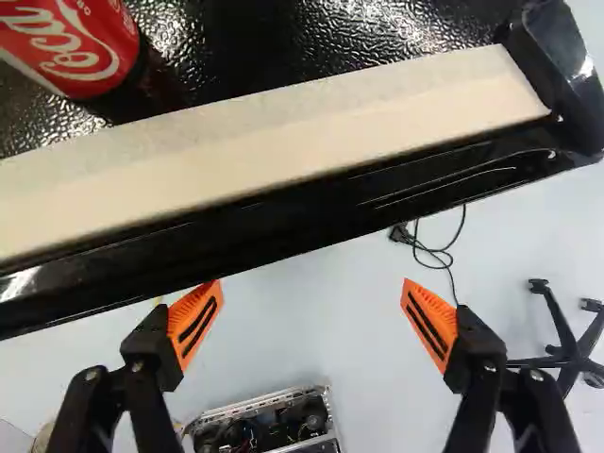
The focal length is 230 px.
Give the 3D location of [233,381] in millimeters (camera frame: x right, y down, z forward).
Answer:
(-307, 586, 891)

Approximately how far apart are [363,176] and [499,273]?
1239 mm

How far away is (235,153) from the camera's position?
0.121 meters

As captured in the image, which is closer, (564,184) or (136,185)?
(136,185)

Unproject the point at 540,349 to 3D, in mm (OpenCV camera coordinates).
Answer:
(1097, 552, 1042)

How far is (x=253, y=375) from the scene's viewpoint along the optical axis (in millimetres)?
899

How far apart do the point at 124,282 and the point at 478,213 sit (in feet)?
4.080

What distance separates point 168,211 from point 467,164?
0.573 feet

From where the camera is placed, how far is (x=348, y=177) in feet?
0.429

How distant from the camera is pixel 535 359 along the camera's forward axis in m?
0.923

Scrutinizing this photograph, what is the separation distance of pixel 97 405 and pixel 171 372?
3.0 centimetres

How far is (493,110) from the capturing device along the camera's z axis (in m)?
0.135

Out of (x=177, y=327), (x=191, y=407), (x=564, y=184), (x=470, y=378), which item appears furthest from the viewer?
(x=564, y=184)

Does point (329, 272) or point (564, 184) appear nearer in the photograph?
point (329, 272)

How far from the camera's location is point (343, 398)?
0.936 meters

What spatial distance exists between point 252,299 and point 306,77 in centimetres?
87.6

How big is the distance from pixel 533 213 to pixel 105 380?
1.493m

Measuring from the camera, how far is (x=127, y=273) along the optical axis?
0.125m

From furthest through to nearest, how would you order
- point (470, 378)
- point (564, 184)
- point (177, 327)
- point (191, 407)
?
point (564, 184), point (191, 407), point (177, 327), point (470, 378)

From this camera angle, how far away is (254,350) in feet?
2.954

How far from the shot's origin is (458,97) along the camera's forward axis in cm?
13.3

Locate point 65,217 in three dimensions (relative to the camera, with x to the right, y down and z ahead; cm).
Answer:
(-12.7, -0.9, 11.4)
